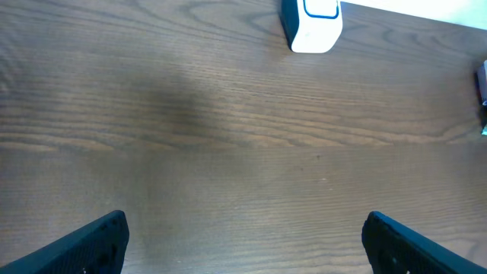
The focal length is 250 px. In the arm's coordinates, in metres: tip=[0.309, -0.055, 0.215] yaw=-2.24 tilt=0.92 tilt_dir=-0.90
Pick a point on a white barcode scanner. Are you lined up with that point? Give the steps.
White barcode scanner: at (310, 16)
Going straight down, the gripper lands at: (188, 241)
Offset right in the picture ≈ 0.153 m
Offset up in the picture ≈ 0.340 m
Picture right, in the arm's axes = (cos(yaw), sin(yaw)) = (cos(-2.24), sin(-2.24)) = (-0.620, -0.784)
Picture up, in the arm's axes = (-sin(yaw), cos(yaw)) = (0.784, -0.620)
Move = offset right · picture right + offset up · picture up = 0.153 · (-0.620, -0.784) + 0.340 · (0.784, -0.620) = (0.172, -0.331) m
New position = tip + move = (0.309, -0.055) + (0.172, -0.331) = (0.481, -0.386) m
Distance to move = √(0.172² + (-0.331)²) = 0.373 m
Lined up (within 0.02 m)? 0.373 ≥ 0.02, so no
